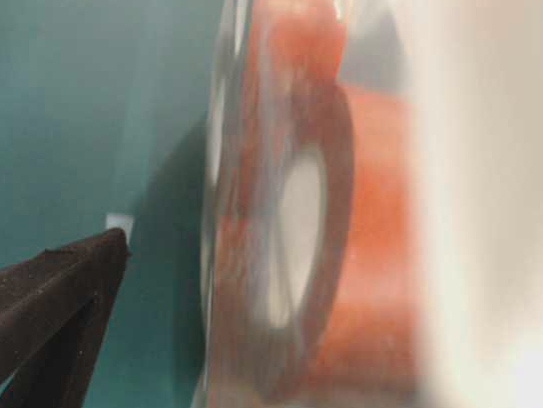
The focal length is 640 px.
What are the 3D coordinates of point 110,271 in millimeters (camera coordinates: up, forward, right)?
(-15, 144, -37)

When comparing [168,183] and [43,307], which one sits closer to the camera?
[43,307]

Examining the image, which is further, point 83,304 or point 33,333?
point 83,304

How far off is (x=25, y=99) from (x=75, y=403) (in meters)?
0.142

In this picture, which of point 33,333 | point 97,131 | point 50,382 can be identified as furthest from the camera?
point 97,131

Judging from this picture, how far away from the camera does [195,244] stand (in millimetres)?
214

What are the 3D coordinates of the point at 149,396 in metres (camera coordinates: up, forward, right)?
(-0.059, 0.192, -0.037)

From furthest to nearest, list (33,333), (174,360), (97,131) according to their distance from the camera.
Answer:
(97,131)
(174,360)
(33,333)

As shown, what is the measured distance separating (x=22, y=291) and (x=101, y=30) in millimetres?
172

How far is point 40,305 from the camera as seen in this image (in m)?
0.101

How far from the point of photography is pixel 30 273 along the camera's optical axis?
0.109 metres

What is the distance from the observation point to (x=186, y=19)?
25.4 centimetres

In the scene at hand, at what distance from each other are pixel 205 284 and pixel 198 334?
0.016 meters

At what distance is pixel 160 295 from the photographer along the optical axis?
206 millimetres

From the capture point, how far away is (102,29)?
249mm

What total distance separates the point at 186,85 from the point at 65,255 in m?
0.130

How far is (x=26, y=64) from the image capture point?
0.784 ft

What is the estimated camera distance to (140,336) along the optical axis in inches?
7.87

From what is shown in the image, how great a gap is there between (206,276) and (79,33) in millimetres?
114

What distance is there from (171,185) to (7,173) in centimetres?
5.7

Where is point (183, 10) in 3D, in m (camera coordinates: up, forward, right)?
(0.078, 0.256, -0.036)

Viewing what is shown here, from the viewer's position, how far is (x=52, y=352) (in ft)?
0.406

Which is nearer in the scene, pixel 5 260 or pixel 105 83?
pixel 5 260
